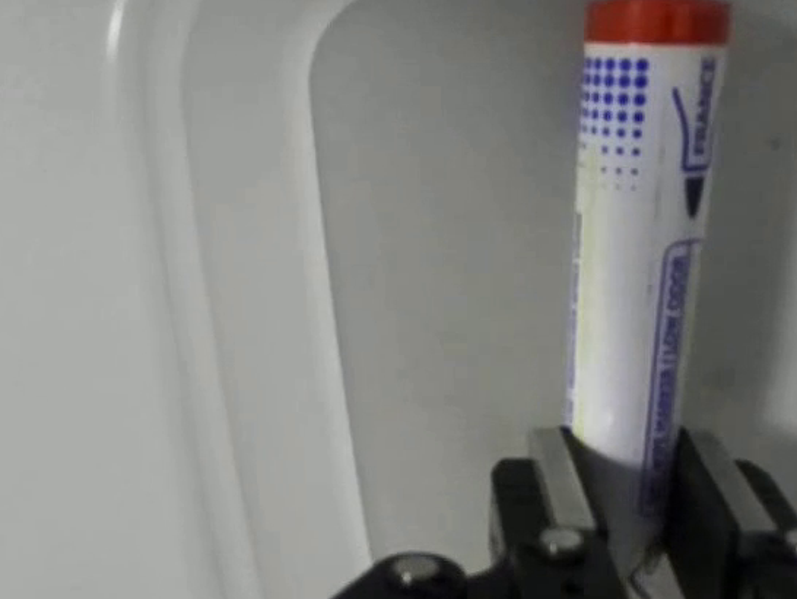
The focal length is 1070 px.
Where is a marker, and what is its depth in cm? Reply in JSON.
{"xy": [641, 234], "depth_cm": 15.0}
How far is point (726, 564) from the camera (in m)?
0.139
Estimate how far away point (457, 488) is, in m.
0.191
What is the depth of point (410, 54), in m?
0.167
